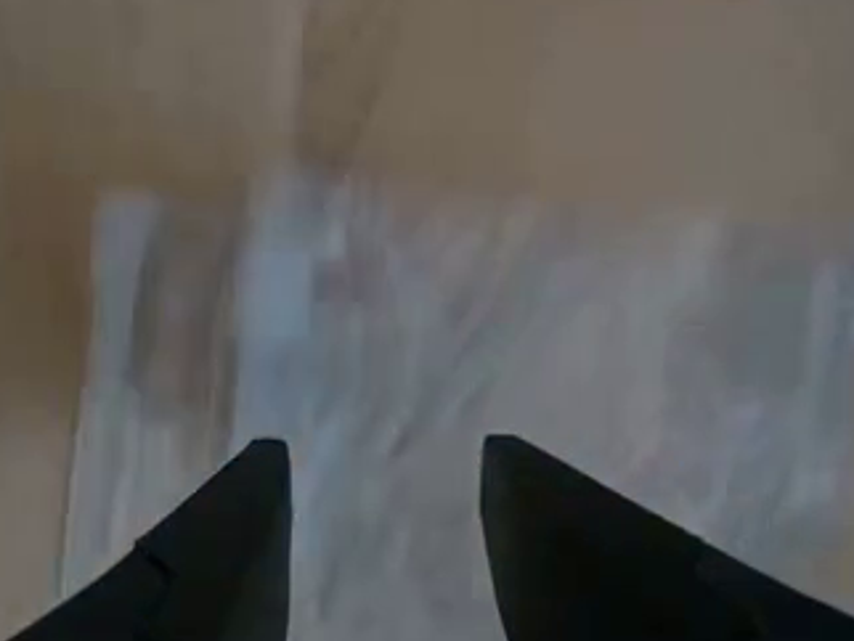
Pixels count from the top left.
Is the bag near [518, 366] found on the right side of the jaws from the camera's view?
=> Yes
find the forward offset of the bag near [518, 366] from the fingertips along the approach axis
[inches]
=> About 1.8 in
